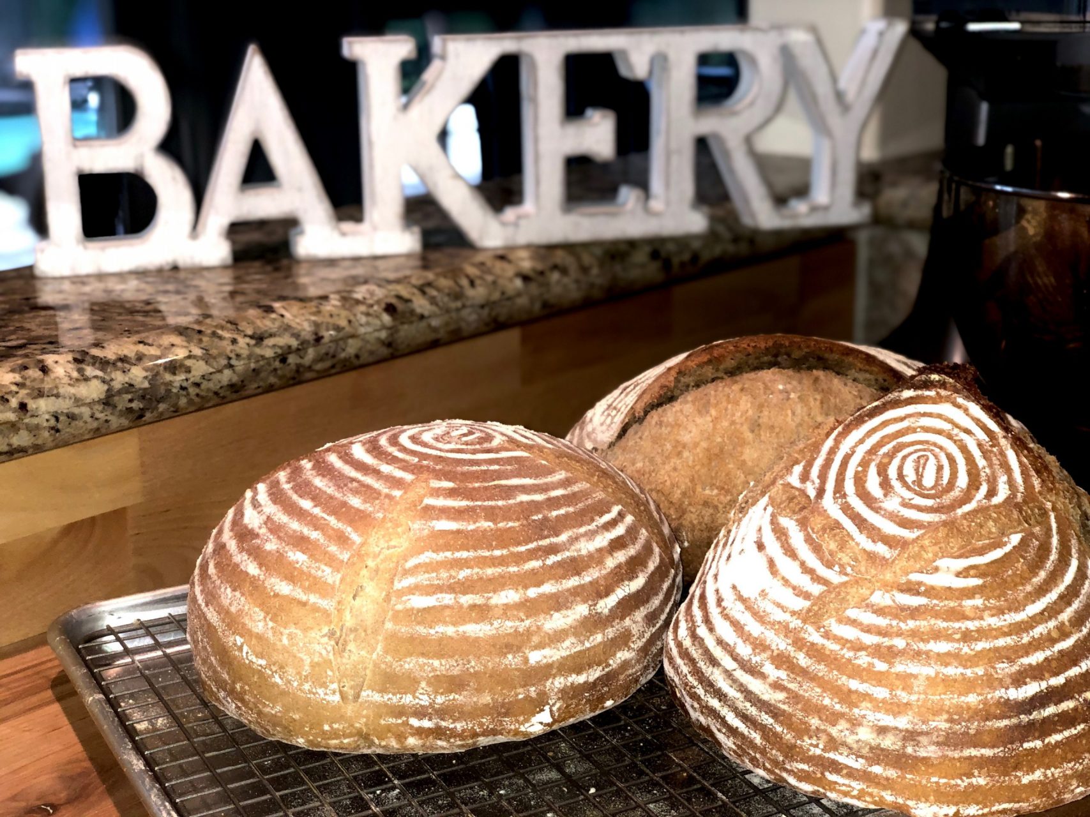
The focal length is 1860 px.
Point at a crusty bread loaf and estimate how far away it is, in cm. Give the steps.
Position in the image: (433, 590)
Edge pixels: (189, 621), (677, 564)
Apparent size = sqrt((677 - 189)^2 + (621 - 564)^2) = 491 px
Actual size ≈ 20.6 cm
Distance = focal length * actual size / apparent size = 1860 * 20.6 / 491 = 78.0 cm
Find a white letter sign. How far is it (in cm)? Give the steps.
Position in the image: (421, 150)
Edge pixels: (48, 177), (872, 104)
Apparent size = sqrt((872 - 48)^2 + (177 - 104)^2) = 827 px
Actual size ≈ 52.0 cm
Distance = focal length * actual size / apparent size = 1860 * 52.0 / 827 = 117.0 cm
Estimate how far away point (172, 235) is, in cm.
113.2
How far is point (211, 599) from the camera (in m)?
0.801
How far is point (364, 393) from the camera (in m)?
1.103
